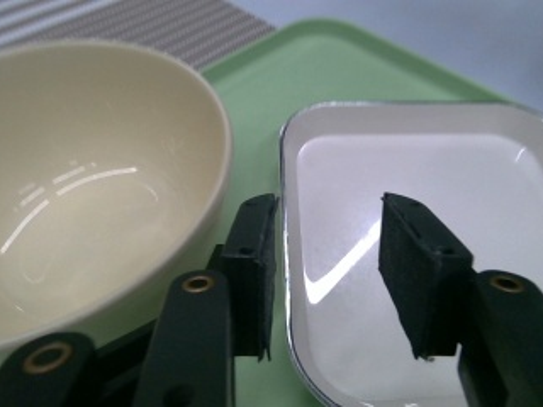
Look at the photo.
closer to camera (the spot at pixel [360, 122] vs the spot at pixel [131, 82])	spot at pixel [131, 82]
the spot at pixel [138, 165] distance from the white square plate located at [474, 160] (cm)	18.3
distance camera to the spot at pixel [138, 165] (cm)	19.1
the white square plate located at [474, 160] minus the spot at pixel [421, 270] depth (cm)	12.9
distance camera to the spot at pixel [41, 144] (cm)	16.9
